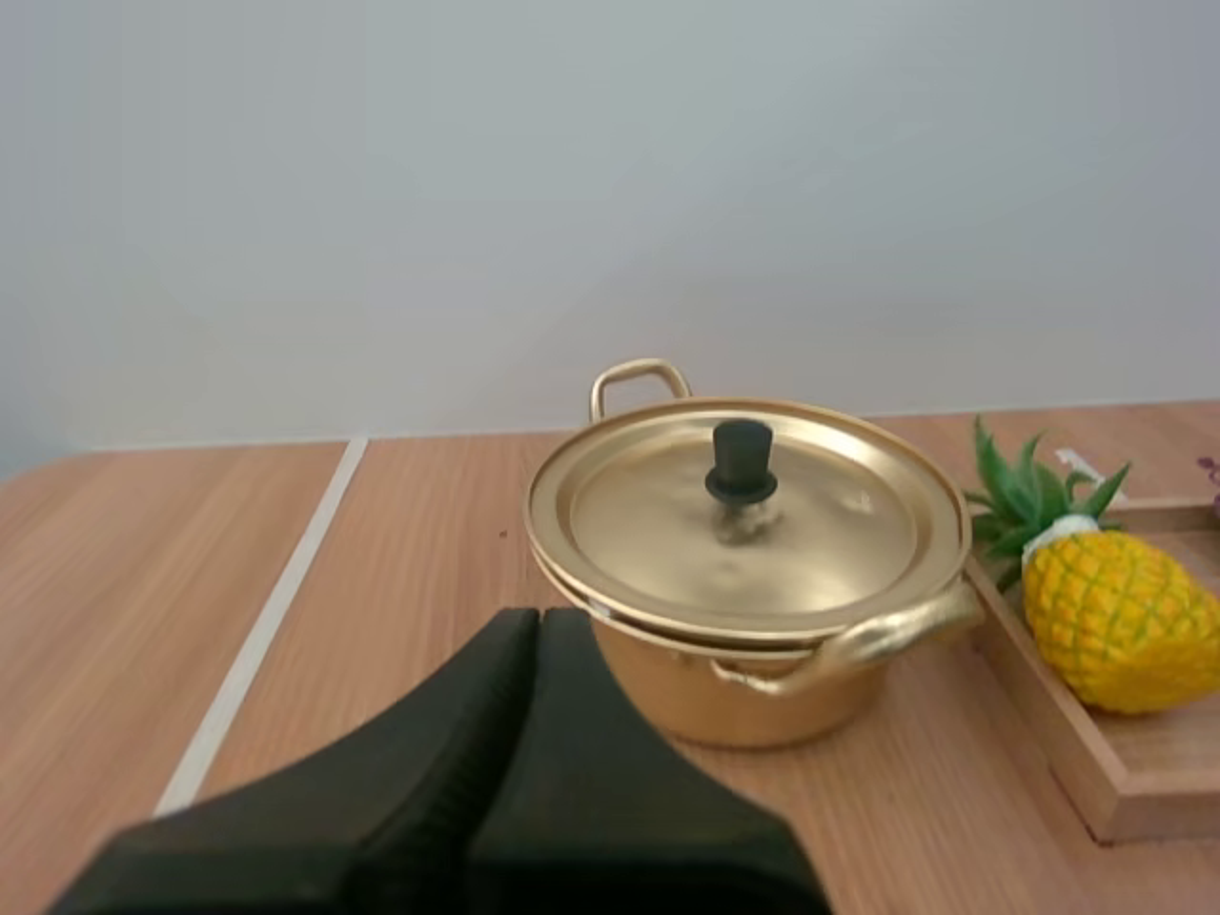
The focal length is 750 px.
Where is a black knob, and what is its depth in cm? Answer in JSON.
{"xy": [738, 481], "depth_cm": 28.2}
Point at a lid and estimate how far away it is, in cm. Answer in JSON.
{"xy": [752, 523], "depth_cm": 27.3}
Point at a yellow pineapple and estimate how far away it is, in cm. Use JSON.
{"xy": [1119, 618], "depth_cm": 24.8}
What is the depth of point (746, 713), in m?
0.254
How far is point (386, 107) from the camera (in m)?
0.396
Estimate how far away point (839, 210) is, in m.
0.437
